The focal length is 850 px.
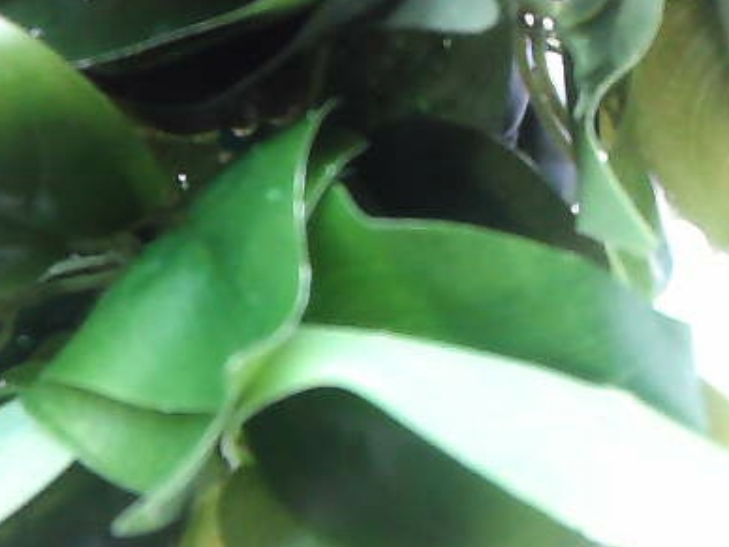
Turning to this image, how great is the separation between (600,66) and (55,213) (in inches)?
2.73

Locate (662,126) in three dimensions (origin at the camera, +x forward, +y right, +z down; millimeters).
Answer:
(126, 43, -21)

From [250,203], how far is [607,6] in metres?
0.059

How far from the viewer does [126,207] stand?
107 mm

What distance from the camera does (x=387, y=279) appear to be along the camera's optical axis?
3.08 inches

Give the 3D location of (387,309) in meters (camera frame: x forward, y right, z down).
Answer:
(0.078, 0.002, 0.003)

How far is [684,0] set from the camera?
117 millimetres

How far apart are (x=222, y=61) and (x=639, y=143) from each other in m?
0.065

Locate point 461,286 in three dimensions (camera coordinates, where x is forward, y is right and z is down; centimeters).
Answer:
(7.8, 0.9, 0.1)

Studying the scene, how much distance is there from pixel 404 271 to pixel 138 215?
4.6cm

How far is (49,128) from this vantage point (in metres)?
0.095

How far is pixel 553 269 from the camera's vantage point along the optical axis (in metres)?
0.078

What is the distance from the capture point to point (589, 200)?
0.101 meters

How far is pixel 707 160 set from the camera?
12.4cm

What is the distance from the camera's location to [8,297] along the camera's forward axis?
11.6 centimetres

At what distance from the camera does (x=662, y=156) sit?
12.9 centimetres

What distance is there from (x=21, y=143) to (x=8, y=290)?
0.082 feet
